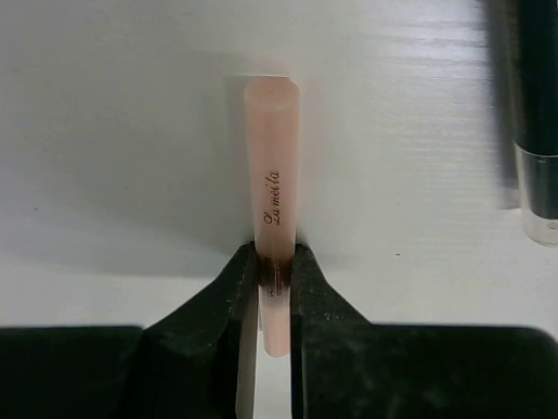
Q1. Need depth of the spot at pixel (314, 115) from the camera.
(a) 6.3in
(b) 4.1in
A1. (b)

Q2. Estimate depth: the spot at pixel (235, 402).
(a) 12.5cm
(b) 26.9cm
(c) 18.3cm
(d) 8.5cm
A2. (d)

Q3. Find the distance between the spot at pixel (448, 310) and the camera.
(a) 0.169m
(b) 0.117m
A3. (a)

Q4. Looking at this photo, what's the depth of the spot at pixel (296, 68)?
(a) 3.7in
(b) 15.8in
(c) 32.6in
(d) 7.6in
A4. (a)

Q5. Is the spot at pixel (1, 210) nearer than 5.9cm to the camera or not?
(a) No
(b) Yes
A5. (a)

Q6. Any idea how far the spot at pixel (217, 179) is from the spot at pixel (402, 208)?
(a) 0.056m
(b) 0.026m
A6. (a)

